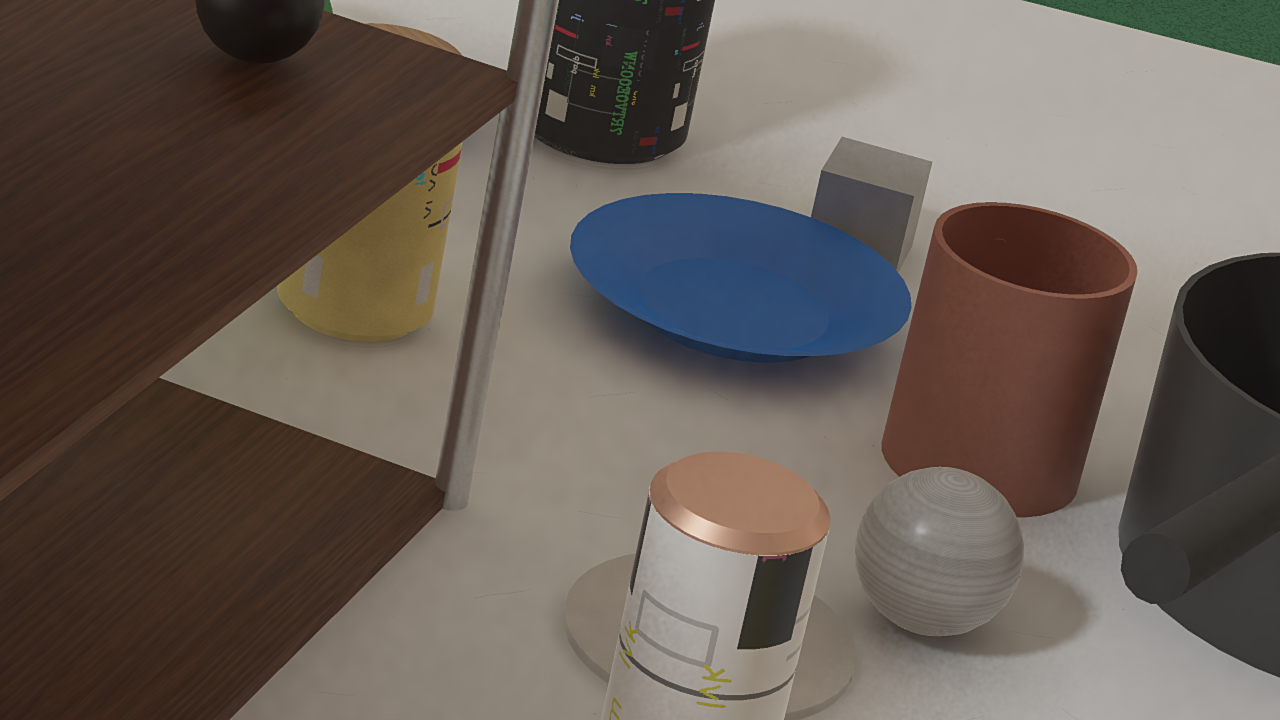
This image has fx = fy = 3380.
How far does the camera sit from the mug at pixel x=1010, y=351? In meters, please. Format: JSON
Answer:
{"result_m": 1.23}
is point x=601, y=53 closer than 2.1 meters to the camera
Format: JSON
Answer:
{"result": true}
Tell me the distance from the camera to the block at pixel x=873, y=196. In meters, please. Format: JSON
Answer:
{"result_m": 1.42}
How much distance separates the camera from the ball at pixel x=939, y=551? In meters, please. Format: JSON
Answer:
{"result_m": 1.15}
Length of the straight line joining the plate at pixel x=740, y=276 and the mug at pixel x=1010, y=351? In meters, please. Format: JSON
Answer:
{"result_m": 0.19}
